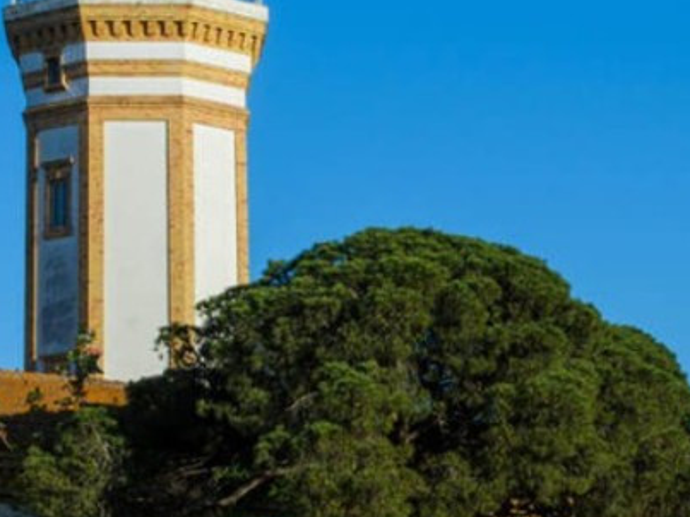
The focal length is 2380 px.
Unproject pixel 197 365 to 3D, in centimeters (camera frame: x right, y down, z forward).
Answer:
(-196, 143, 3187)

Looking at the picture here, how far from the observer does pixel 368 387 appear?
1125 inches

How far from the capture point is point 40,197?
39106mm

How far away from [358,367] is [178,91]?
34.3 ft

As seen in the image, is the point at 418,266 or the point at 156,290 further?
the point at 156,290

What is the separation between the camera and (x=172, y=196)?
38004 mm

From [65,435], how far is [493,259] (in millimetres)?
5997

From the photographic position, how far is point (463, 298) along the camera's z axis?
29.9 m

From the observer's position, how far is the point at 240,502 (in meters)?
32.2

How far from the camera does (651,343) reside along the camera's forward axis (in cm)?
3358

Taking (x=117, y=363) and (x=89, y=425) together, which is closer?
(x=89, y=425)

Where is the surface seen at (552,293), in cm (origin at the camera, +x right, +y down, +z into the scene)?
(270, 46, 3101)

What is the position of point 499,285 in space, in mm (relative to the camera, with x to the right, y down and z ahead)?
(2003, 345, 30909)

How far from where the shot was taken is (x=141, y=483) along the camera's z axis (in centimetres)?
3103

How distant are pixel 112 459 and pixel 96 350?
22.4 feet

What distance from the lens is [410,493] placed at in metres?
29.0

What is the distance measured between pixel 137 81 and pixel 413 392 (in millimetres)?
10780

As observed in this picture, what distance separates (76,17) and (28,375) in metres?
6.27

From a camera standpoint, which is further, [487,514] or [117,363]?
[117,363]

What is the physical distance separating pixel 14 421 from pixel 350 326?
6.12 meters

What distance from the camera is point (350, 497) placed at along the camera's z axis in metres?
28.3
